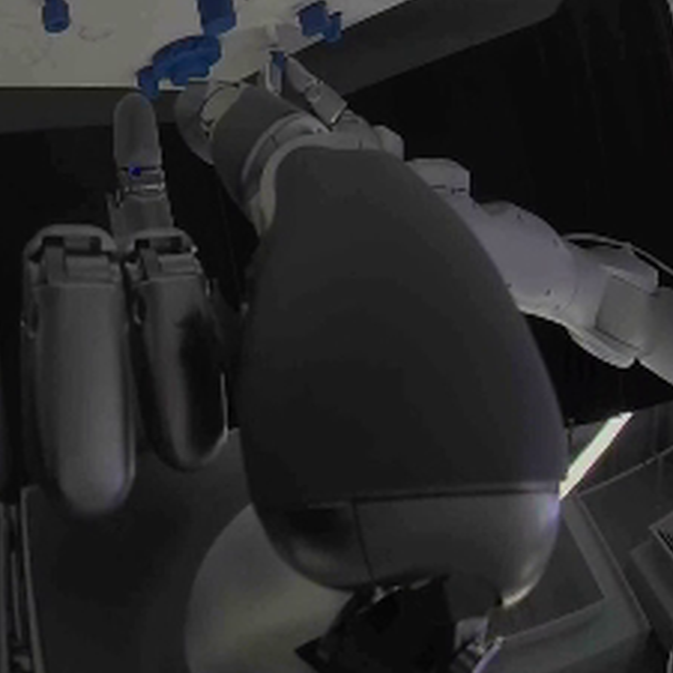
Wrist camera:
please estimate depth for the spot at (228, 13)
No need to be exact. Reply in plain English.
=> About 14 centimeters.
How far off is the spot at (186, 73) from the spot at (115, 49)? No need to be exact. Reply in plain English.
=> My estimate is 7 centimeters.
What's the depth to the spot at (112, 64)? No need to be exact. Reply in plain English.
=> It's roughly 24 centimeters from the lens.
